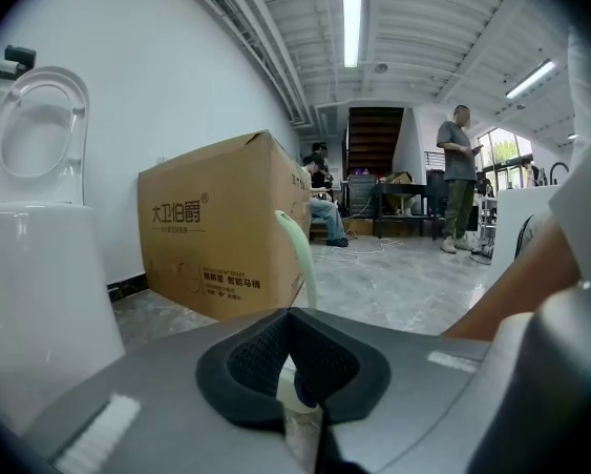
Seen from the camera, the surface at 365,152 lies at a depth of 364 cm.
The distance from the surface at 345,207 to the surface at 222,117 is 262 cm.
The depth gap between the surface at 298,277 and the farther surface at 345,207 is 240 cm.
